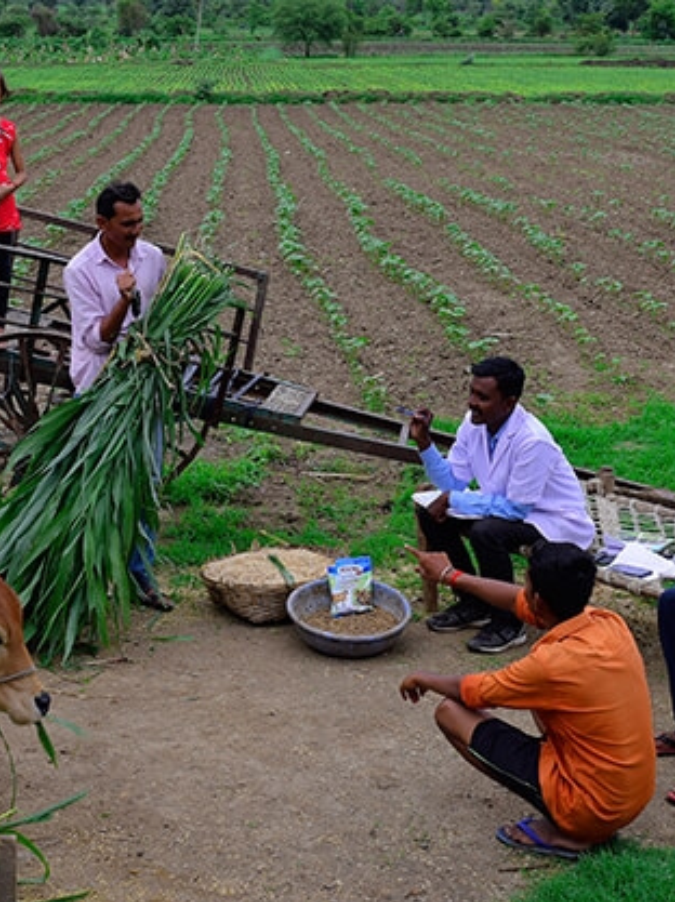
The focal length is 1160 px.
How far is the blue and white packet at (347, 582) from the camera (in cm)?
639.1
